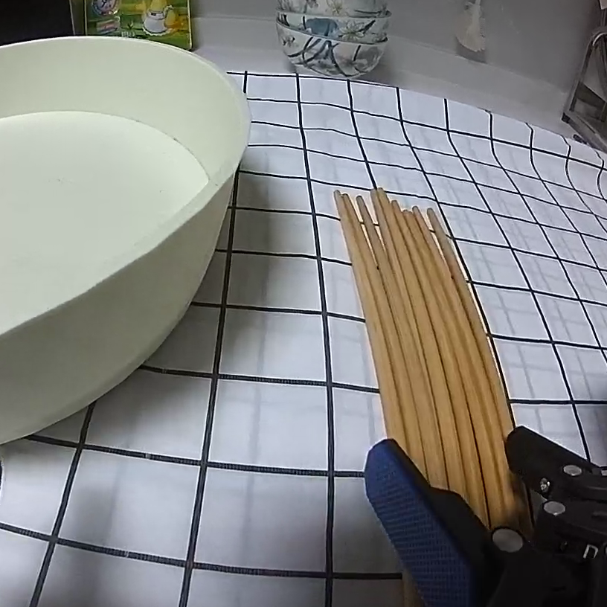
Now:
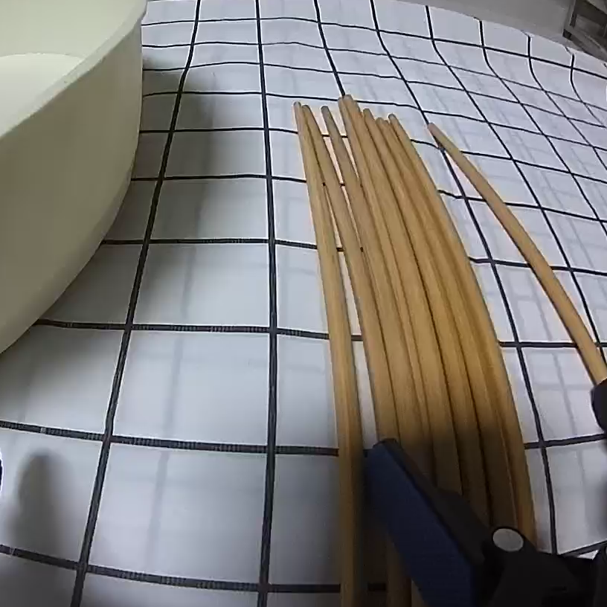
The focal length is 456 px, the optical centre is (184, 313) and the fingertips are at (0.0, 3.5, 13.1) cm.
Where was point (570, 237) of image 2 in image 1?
[554, 315]
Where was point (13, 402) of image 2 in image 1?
[120, 432]
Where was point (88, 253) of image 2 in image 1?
[181, 314]
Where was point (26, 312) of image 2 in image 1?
[132, 362]
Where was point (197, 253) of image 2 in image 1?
[267, 319]
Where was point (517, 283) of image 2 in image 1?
[509, 353]
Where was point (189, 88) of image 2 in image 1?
[245, 167]
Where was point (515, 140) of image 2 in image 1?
[513, 229]
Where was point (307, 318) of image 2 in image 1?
[354, 375]
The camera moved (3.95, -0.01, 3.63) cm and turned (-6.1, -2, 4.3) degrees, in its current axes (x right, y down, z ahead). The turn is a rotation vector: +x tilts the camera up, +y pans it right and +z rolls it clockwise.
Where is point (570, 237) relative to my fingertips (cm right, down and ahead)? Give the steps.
Same point in image 1: (554, 315)
Lens distortion: too large to triangulate
Depth by eye: about 16.1 cm
Right of the camera: about 19.0 cm
Down from the camera: about -3.7 cm
From the fingertips = (right, down, depth) - fingertips = (19.0, -3.7, 16.1) - (0.0, 3.5, 13.1) = (19.0, -7.2, 3.0) cm
Would closing now pinch that exact spot? no
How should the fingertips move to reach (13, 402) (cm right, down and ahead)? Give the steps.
Same point in image 1: (120, 432)
Lens distortion: large, but it mostly cancels out here
With the camera's turn undone = (120, 432) rotated by (6.1, 2, -4.3) degrees = (144, 385)
Shift in x = 144 - 13 = 131 px
Pixels from centre = 144 - 184 = -40 px
Depth = (focal length * move right - pixels from centre * move ahead) / shift = (456 * 3.95 - (-40) * 3.63) / 131 = (1801.2 - (-145.2)) / 131 = 1946.4 / 131 = 14.9 cm
Right of the camera: about -5.9 cm
Down from the camera: about 3.1 cm
From the fingertips = (right, down, depth) - fingertips = (-5.9, 3.1, 14.9) - (0.0, 3.5, 13.1) = (-5.9, -0.4, 1.8) cm
Would closing now pinch that exact spot? no
